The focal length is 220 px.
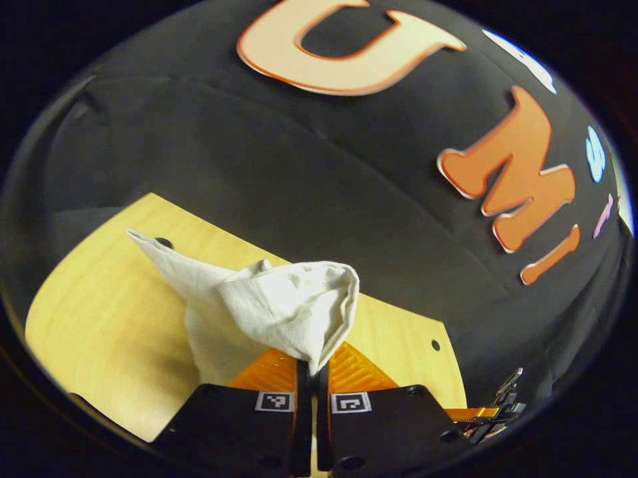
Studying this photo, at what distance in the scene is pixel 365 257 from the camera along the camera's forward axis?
1.487 ft

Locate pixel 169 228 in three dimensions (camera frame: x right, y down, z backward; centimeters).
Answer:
(-34.8, -3.2, -40.8)

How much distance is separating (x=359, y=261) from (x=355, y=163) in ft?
0.811

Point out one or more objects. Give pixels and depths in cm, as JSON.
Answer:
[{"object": "trousers", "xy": [280, 309], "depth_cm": 12.8}]

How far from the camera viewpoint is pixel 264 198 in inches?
14.58

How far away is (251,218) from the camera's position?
0.404 metres

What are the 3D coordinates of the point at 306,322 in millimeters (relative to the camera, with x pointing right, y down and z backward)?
(-7, 56, -116)

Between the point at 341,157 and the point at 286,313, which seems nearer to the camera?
the point at 286,313

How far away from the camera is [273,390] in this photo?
0.070 meters

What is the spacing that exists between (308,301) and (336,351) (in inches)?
1.67

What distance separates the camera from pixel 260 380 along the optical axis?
0.249 feet

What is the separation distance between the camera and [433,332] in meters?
0.593

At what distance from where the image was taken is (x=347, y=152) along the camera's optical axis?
0.300 metres

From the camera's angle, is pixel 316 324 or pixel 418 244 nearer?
pixel 316 324

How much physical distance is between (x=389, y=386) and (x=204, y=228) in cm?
51.3

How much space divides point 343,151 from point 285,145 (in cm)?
9.0

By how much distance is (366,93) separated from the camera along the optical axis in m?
0.232

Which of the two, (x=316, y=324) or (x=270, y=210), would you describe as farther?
(x=270, y=210)
